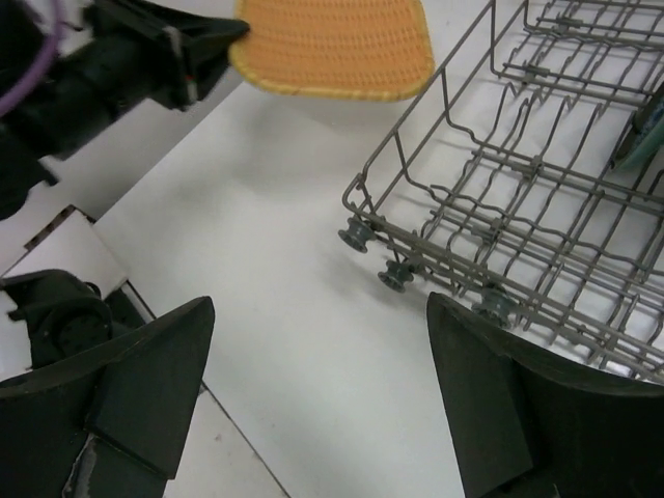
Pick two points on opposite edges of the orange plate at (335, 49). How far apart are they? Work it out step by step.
Real size ≈ 19.3 cm
Edge pixels: (230, 50), (431, 50)
Size in pixels = 431 − 230 = 201 px
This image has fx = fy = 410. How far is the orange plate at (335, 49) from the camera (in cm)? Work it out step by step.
Depth = focal length × real size ÷ size in pixels = 410 × 19.3 ÷ 201 = 39.4 cm
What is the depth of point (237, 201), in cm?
52.7
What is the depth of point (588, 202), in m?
0.376
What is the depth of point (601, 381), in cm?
7.2
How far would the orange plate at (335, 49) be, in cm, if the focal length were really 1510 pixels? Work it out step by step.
Depth = focal length × real size ÷ size in pixels = 1510 × 19.3 ÷ 201 = 145.0 cm
